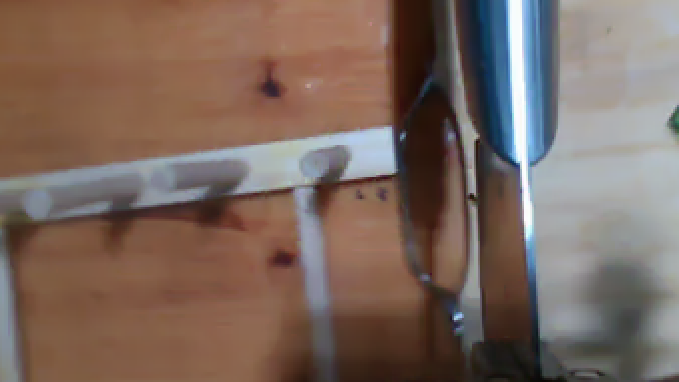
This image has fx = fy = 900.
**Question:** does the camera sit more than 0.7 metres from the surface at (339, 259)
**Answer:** no

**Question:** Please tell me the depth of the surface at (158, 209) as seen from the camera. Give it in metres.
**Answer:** about 0.397 metres

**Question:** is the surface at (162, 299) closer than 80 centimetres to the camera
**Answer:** yes

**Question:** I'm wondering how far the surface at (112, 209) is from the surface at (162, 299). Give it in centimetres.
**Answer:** about 4.5 centimetres

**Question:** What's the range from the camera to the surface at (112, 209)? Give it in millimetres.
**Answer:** about 398 millimetres

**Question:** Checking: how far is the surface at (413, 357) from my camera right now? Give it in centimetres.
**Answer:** about 39.0 centimetres

